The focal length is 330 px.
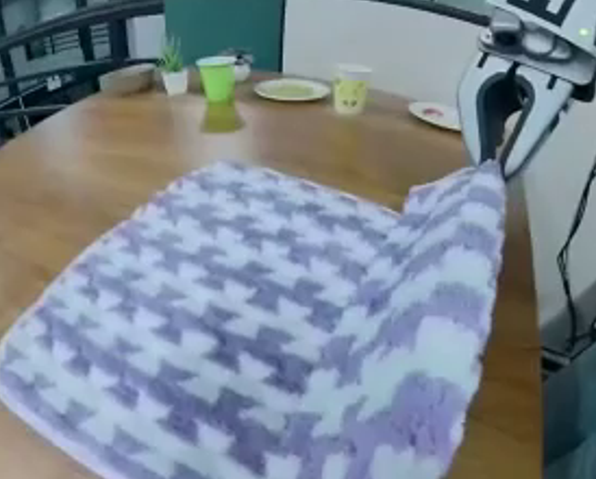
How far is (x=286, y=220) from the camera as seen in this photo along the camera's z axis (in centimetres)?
32.3

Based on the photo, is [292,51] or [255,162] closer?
[255,162]

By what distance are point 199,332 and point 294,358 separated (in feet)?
0.235

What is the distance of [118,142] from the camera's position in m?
0.530

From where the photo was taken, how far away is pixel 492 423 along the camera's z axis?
159 millimetres

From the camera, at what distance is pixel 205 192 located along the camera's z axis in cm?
36.2

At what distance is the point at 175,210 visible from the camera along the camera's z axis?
0.339 metres

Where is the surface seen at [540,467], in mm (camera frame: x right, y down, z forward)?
(146, 135, 130)

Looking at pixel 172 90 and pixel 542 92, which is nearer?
pixel 542 92

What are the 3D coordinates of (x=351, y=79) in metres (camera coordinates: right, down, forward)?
(0.076, -0.267, 0.545)

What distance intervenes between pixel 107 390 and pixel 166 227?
6.30 inches

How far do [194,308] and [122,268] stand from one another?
84mm

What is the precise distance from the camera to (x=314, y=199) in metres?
0.353

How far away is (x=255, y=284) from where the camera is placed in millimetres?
262

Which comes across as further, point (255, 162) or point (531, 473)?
point (255, 162)

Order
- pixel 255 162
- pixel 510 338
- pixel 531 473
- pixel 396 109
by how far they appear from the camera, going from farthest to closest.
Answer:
pixel 396 109 > pixel 255 162 > pixel 510 338 > pixel 531 473

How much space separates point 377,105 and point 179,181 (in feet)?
1.368

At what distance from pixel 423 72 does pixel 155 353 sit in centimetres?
82.3

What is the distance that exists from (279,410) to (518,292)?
0.230m

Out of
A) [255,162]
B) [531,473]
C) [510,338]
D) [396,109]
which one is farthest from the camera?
[396,109]

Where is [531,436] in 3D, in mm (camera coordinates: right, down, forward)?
(147, 122, 147)

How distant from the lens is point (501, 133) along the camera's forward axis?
287 millimetres

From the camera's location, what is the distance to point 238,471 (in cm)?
15.6
